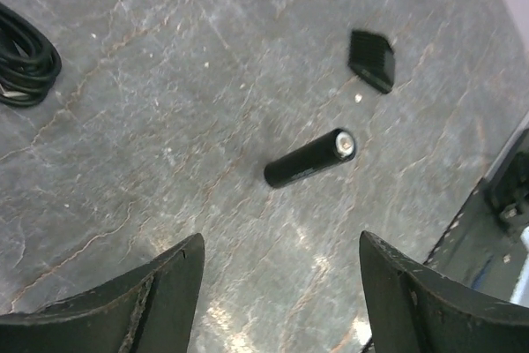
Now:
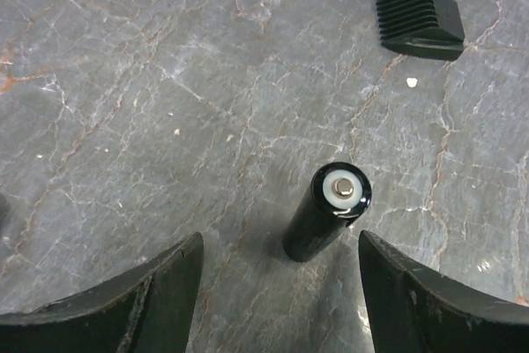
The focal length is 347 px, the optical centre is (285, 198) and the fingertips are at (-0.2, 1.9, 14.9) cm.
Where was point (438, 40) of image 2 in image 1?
[379, 78]
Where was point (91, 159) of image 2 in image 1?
[137, 57]
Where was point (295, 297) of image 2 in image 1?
[265, 210]
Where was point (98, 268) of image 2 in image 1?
[133, 145]
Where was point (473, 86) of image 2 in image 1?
[389, 116]
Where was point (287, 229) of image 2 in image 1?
[268, 164]
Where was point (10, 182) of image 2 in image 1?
[65, 47]
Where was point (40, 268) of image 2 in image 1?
[86, 128]
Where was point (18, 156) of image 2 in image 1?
[74, 27]
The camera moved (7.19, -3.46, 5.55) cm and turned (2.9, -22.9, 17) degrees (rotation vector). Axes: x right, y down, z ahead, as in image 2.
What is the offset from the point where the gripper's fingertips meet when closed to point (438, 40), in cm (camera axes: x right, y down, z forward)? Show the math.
In image 1: (379, 78)
Lens distortion: small
With the camera's turn undone = (379, 78) rotated by (-2.9, 22.9, -17) degrees = (501, 28)
Parallax in x = 501 - 438 = 63 px
Pixels from centre = 501 - 285 = 216 px
Depth = (focal length * move right - pixels from centre * move ahead) / parallax = (347 * 7.19 - 216 * 5.55) / 63 = (2494.93 - 1198.8) / 63 = 1296.13 / 63 = 20.6 cm
Right of the camera: about 9.1 cm
Down from the camera: about -9.5 cm
Offset = (right, down, depth) - fingertips = (9.1, -9.5, 20.6) - (-0.2, 1.9, 14.9) = (9.3, -11.4, 5.7) cm
If I closed now, would that point be between the fingertips? no
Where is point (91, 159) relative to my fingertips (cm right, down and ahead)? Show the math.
In image 1: (137, 57)
Lens distortion: small
With the camera's turn undone = (137, 57) rotated by (-2.9, 22.9, -17) degrees = (255, 114)
Parallax in x = 255 - 91 = 164 px
Pixels from centre = 255 - 285 = -30 px
Depth = (focal length * move right - pixels from centre * move ahead) / parallax = (347 * 7.19 - (-30) * 5.55) / 164 = (2494.93 - (-166.5)) / 164 = 2661.43 / 164 = 16.2 cm
Right of the camera: about -9.2 cm
Down from the camera: about -1.9 cm
Offset = (right, down, depth) - fingertips = (-9.2, -1.9, 16.2) - (-0.2, 1.9, 14.9) = (-9.0, -3.8, 1.3) cm
If I closed now, would that point be between the fingertips? no
